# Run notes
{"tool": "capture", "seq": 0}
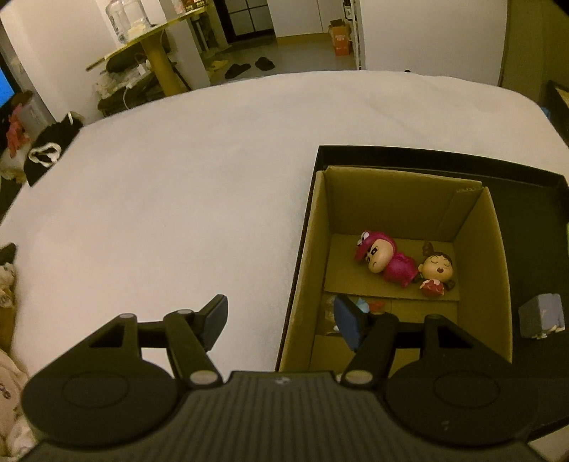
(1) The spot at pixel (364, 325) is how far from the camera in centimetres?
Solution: ~9.8cm
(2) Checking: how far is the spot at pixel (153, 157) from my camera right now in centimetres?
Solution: ~47.8cm
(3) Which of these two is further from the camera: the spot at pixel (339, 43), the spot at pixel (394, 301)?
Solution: the spot at pixel (339, 43)
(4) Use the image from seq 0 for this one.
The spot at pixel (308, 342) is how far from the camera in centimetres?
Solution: ~19.9cm
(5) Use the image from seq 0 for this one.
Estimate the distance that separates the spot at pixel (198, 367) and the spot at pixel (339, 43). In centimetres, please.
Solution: ~222.8cm
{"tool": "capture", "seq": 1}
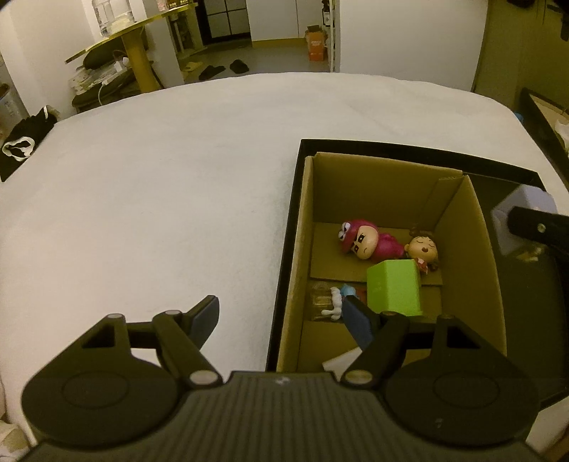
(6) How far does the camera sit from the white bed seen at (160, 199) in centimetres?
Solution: ~35.1cm
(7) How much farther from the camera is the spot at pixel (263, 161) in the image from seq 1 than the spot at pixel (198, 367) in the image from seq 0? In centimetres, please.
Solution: 31.0cm
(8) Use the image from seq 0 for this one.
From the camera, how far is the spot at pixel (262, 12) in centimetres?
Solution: ~214.9cm
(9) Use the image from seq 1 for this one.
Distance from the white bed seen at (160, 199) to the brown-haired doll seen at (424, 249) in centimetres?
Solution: ~33.9cm
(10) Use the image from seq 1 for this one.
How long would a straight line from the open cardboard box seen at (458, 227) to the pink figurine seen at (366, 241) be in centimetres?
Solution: ~9.2cm
